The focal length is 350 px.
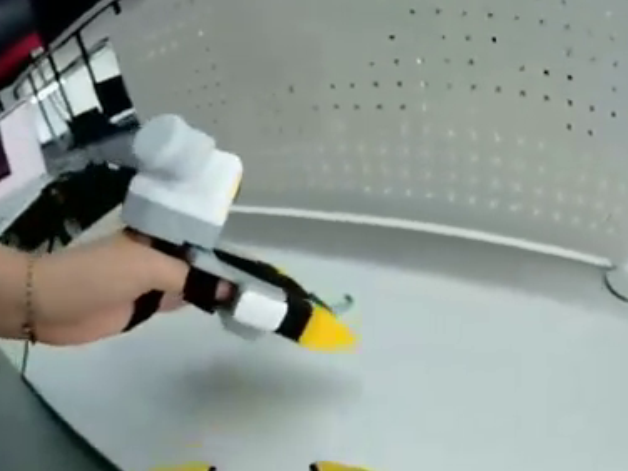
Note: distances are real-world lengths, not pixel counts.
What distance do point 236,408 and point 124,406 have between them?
11.2 centimetres

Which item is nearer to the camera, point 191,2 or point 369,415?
point 369,415

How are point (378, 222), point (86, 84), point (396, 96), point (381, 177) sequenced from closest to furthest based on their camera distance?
point (396, 96) → point (381, 177) → point (378, 222) → point (86, 84)

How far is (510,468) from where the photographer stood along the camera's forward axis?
173 millimetres

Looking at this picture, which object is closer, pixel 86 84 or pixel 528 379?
pixel 528 379

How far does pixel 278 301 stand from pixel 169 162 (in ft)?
0.333

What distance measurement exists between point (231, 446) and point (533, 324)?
0.282m

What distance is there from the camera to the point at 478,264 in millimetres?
359

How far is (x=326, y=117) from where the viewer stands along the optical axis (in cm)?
40.4

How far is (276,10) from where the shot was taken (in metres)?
0.345

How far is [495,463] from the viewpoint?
0.179 m

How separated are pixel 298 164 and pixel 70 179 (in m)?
2.730

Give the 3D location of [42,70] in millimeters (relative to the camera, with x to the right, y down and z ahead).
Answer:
(-4182, -3005, 4096)

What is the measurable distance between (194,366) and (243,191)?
298 mm

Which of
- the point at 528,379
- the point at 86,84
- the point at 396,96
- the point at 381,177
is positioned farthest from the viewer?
the point at 86,84

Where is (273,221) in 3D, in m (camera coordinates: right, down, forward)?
(-0.058, -0.021, 0.507)

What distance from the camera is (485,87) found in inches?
12.03

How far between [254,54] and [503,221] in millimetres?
347

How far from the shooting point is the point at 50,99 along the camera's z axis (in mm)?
4140

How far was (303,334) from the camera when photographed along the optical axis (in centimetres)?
21.2

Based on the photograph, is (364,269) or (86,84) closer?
(364,269)

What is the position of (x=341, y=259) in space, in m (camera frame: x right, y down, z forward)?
(0.031, 0.027, 0.401)

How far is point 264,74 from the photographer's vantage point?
0.401m
